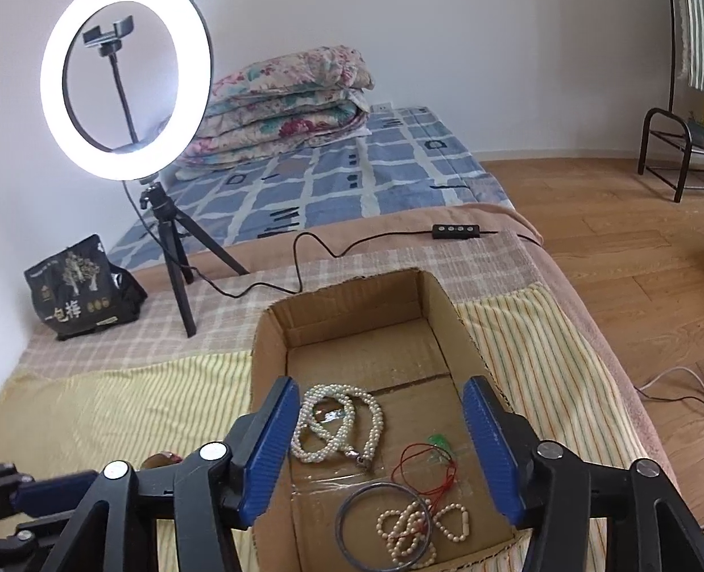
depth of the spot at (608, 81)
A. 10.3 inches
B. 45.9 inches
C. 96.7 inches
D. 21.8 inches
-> B
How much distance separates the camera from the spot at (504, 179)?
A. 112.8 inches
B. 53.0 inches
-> B
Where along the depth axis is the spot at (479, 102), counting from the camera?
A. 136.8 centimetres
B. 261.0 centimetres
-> A
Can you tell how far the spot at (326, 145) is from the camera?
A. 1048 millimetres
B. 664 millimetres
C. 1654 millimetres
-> A
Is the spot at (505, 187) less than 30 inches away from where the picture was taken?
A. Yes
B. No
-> B
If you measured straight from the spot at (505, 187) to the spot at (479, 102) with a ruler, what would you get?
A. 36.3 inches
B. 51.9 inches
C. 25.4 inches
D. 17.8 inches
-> D
